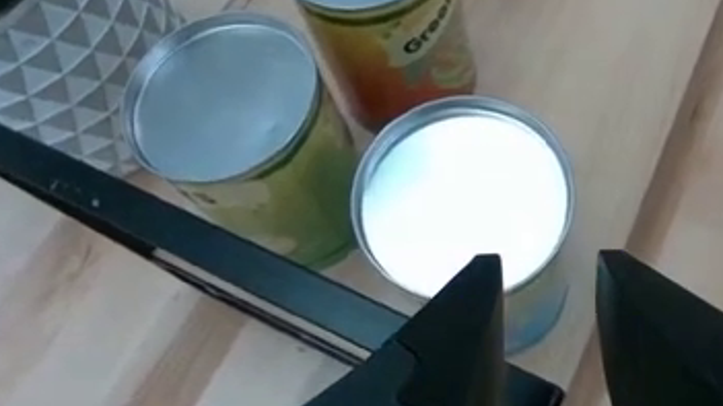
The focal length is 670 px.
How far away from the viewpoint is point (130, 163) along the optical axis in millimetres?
403

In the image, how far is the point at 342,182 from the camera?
0.267 meters

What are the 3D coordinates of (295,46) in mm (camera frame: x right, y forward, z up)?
(-22, 241, 55)

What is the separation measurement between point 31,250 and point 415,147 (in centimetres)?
27.7

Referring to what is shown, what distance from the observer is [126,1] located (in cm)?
34.7

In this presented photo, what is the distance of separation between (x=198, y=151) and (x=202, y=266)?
0.075 meters

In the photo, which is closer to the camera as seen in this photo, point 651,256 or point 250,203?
point 250,203

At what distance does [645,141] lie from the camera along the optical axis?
29.8 cm

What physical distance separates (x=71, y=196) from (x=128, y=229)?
0.065 ft

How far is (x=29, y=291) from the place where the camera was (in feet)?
1.305

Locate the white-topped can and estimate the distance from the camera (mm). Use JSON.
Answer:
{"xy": [464, 190], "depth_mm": 208}

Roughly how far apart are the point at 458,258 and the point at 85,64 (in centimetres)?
22.4

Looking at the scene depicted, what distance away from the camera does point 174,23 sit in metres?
0.393

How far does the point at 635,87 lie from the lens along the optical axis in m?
0.310

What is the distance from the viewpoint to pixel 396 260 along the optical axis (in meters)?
0.204

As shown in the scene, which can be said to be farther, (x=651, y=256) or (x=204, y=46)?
(x=651, y=256)

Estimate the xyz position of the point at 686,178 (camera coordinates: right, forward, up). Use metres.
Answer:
(0.171, 0.328, 0.012)

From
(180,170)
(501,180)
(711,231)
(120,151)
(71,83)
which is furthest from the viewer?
(120,151)
